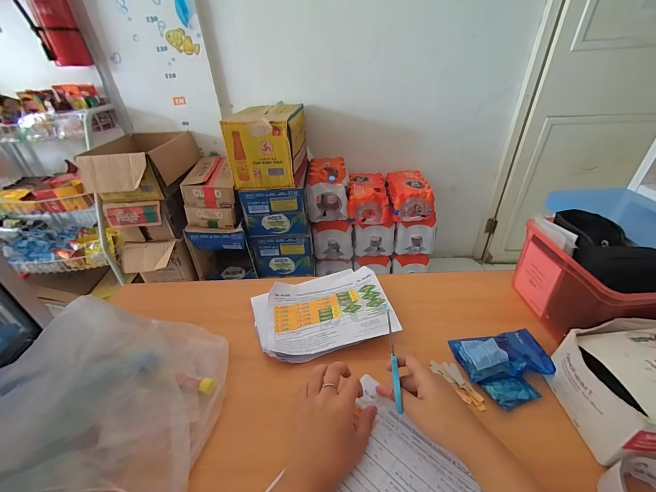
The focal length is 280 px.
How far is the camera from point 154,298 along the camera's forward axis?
23.15 inches

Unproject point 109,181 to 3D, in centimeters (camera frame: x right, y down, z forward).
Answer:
(-88.3, -25.9, 114.7)

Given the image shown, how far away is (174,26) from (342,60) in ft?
2.545

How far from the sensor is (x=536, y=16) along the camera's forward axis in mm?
1232

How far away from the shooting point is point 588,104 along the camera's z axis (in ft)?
4.112

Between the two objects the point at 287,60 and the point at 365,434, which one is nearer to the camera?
the point at 365,434

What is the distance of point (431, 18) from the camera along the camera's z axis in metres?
1.368

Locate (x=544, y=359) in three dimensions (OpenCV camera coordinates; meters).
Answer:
(0.300, 0.157, 0.392)

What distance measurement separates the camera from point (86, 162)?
44.34 inches

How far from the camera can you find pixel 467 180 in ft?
5.167

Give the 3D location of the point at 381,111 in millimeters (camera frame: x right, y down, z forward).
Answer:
(296, -747, 1580)

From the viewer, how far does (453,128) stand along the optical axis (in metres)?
1.523

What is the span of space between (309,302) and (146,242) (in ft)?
3.530

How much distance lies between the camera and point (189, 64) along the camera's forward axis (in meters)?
1.285

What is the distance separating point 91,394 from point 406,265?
139.0 cm

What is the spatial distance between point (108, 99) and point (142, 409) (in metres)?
1.606

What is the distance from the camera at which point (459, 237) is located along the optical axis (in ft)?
5.572

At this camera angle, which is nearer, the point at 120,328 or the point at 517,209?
the point at 120,328

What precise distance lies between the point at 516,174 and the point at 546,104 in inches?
12.89

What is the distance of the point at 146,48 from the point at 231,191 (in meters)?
0.760

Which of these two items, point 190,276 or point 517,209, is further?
point 517,209
